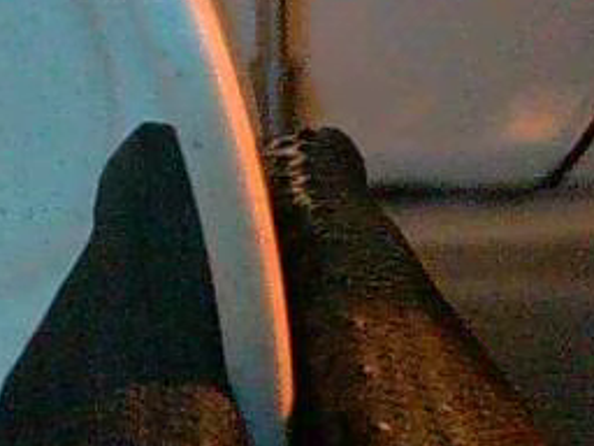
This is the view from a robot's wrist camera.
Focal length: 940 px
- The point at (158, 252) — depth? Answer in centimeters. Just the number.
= 7.0
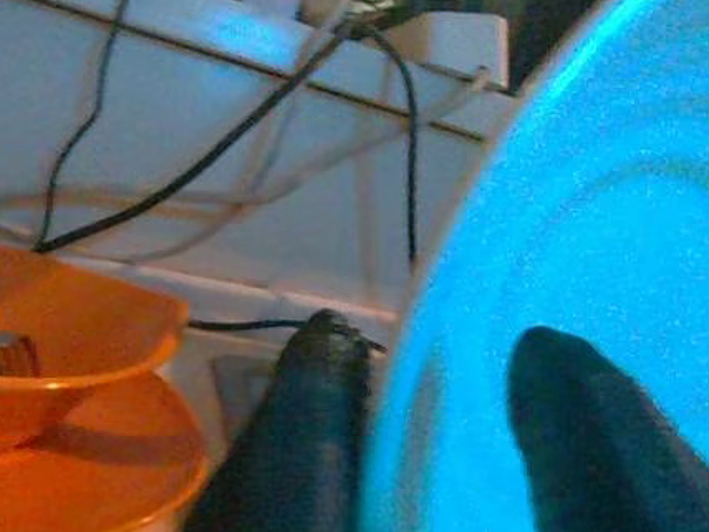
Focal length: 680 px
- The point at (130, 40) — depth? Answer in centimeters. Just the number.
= 45.5
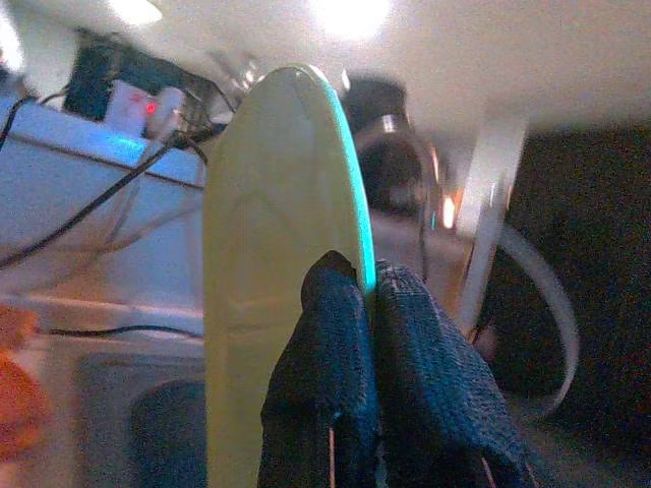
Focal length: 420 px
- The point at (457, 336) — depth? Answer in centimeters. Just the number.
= 6.9
